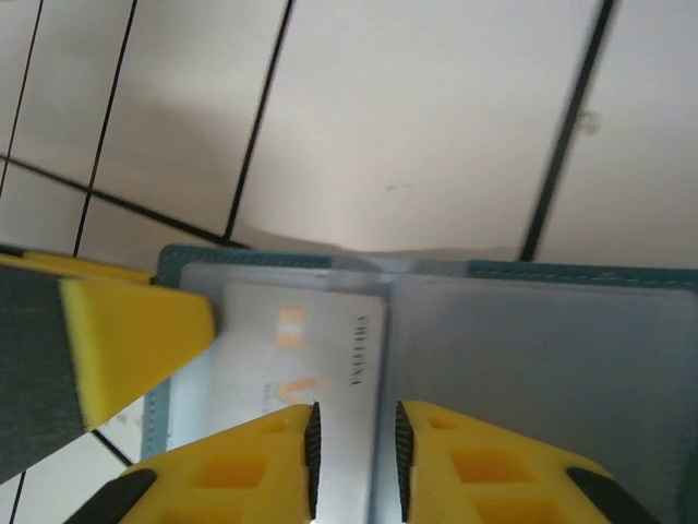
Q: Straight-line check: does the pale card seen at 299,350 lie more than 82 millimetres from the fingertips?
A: No.
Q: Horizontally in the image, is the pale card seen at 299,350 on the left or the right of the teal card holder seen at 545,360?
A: left
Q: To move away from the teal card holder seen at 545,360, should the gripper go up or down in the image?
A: down
